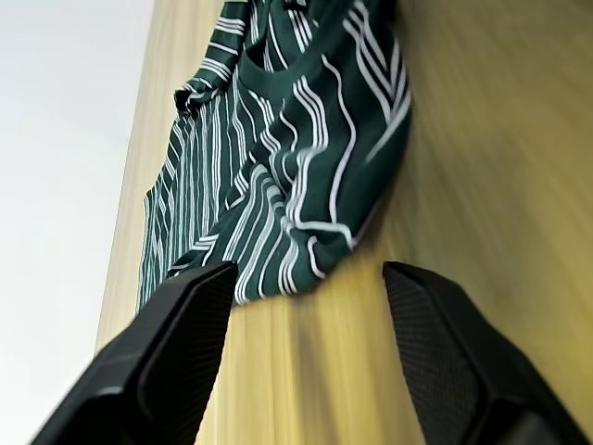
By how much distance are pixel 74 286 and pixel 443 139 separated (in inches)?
29.93

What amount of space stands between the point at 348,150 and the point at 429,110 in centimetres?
3.4

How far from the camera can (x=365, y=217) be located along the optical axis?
0.382ft

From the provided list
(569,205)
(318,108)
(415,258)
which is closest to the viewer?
(569,205)

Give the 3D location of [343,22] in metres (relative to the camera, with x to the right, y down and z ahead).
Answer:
(0.019, -0.097, 0.124)

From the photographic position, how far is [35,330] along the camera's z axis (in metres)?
0.58

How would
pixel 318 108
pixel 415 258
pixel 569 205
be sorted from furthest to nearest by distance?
pixel 318 108
pixel 415 258
pixel 569 205

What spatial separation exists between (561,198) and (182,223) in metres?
0.29

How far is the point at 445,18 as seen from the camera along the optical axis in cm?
11.5

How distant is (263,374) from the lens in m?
0.16

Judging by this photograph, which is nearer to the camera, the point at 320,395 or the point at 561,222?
the point at 561,222

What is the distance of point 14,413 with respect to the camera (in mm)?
536

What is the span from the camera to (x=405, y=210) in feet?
0.37

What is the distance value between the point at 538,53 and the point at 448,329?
9.7 cm

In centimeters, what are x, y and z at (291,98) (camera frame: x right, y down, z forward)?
(-0.5, -7.6, 14.9)

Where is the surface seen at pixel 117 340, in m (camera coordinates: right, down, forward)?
(-0.037, 0.020, 0.057)

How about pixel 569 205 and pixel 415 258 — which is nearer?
pixel 569 205

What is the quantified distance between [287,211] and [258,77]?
0.12 meters

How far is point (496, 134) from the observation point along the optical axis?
0.312ft

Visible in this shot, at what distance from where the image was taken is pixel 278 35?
18.4 cm

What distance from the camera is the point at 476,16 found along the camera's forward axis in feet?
0.35

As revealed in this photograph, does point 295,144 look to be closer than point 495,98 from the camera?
No
